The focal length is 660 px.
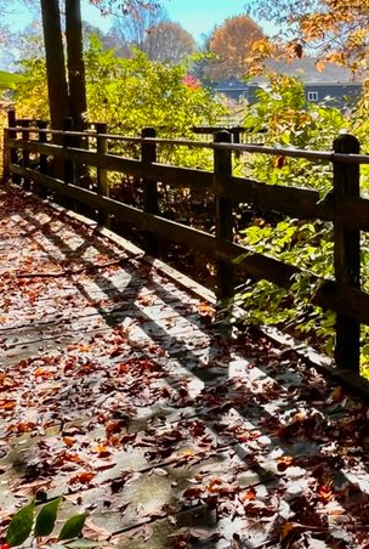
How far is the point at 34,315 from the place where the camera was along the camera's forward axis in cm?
488

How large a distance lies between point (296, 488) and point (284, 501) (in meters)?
0.09

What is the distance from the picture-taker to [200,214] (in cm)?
905

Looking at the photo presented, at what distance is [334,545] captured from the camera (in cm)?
220

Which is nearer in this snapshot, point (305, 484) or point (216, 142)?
point (305, 484)

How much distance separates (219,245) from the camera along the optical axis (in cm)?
466

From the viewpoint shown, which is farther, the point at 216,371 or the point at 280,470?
the point at 216,371

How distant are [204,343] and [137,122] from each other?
677 centimetres

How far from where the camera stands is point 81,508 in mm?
2477

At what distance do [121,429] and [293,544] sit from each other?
1.10 m

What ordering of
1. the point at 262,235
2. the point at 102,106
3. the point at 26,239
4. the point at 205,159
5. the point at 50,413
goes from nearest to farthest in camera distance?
the point at 50,413
the point at 262,235
the point at 26,239
the point at 205,159
the point at 102,106

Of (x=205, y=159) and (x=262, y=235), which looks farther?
(x=205, y=159)

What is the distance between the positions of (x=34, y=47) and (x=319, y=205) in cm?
1692

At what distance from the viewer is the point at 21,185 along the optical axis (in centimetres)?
1289

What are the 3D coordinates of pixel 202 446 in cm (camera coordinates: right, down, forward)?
(8, 74, 289)

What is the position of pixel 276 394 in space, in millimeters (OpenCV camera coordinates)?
(460, 597, 3324)

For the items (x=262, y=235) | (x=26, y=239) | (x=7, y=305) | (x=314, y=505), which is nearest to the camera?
(x=314, y=505)

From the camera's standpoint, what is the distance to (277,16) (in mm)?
11464

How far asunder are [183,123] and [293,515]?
8274 mm

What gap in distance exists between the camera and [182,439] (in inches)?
117

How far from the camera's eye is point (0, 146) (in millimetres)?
14392

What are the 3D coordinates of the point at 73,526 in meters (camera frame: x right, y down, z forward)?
(-0.10, 0.22, 0.61)

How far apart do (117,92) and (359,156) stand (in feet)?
27.3
